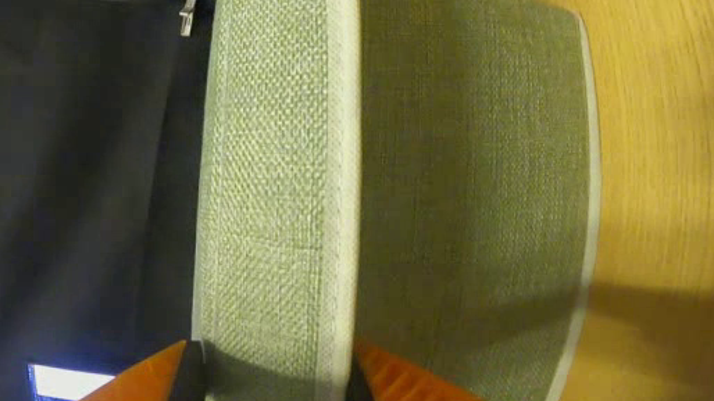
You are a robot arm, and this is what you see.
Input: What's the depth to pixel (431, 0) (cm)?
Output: 16.8cm
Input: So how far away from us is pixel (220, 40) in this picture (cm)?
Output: 12.7cm
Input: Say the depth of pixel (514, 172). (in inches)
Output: 7.4in
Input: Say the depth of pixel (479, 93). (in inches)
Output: 7.1in
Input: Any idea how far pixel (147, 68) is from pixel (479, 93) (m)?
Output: 0.942m
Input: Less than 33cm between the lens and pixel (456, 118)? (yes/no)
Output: yes
